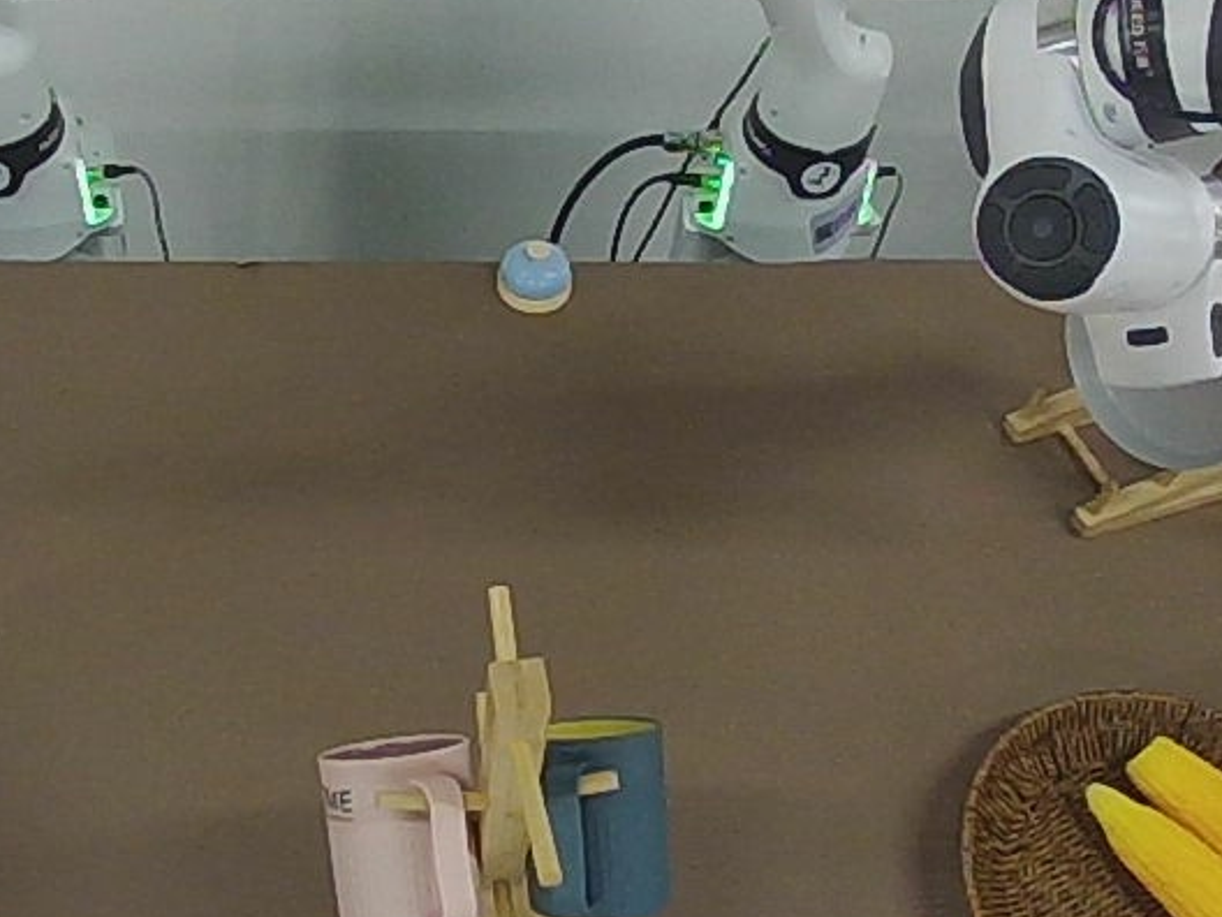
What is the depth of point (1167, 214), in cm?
71.2
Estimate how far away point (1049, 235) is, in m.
0.703
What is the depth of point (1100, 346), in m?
0.833
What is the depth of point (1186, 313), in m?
0.796
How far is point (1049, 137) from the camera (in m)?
0.703
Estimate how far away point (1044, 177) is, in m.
0.696
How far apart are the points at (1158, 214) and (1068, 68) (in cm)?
8.6
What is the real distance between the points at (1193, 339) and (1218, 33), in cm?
19.4
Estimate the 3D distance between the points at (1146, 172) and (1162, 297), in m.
0.097
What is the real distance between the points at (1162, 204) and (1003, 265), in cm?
8.0
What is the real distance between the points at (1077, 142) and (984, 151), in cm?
6.6
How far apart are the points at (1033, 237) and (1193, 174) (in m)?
0.132
